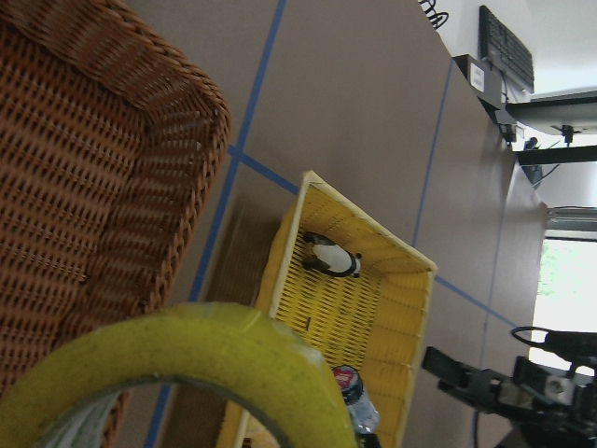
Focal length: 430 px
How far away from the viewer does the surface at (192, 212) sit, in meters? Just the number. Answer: 0.322
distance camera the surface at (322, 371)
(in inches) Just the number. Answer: 4.5
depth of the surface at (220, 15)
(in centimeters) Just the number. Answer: 42.8
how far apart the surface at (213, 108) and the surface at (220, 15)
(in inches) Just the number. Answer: 5.7
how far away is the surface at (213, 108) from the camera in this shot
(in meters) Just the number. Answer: 0.341
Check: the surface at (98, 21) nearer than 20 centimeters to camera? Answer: No.
